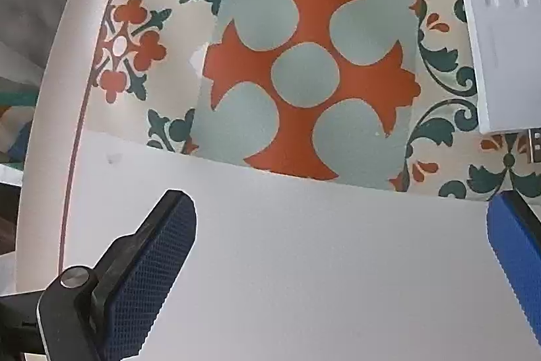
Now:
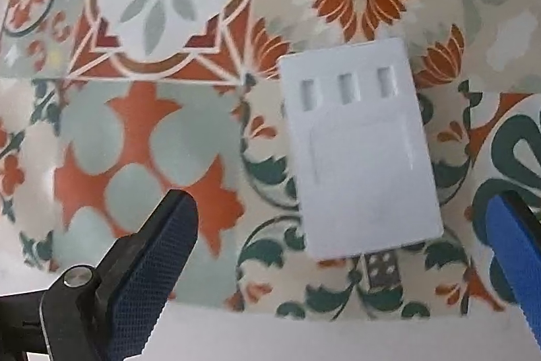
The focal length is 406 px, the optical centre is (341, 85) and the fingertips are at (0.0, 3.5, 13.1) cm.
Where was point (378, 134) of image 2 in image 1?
[540, 34]
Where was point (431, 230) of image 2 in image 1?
out of view
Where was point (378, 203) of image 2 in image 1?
out of view
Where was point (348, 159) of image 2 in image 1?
[519, 49]
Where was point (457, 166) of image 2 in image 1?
out of view
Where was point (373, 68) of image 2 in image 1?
out of view
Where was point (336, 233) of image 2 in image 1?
[511, 108]
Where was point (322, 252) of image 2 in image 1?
[500, 124]
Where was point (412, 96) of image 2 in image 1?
out of view
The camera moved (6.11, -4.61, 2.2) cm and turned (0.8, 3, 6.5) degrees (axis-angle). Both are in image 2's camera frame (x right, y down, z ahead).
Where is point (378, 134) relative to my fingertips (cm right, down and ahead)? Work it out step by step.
Same point in image 1: (540, 34)
Lens distortion: too large to triangulate
Depth by eye ~ 14.0 cm
Right of the camera = (x - centre x) * depth / focal length = (378 - 341) * 14.0 / 406 = 1.3 cm
Down from the camera = (y - centre y) * depth / focal length = (134 - 85) * 14.0 / 406 = 1.7 cm
Offset = (right, down, depth) - fingertips = (1.3, 1.7, 14.0) - (0.0, 3.5, 13.1) = (1.3, -1.8, 0.9) cm
Would the fingertips close on that exact spot? maybe
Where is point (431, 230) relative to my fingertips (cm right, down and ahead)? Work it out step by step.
Same point in image 1: out of view, so can't triangulate
Depth by eye ~ 13.1 cm
Right of the camera ~ 3.1 cm
Down from the camera ~ 5.0 cm
Offset = (right, down, depth) - fingertips = (3.1, 5.0, 13.1) - (0.0, 3.5, 13.1) = (3.1, 1.5, 0.0) cm
Would the fingertips close on that exact spot? maybe
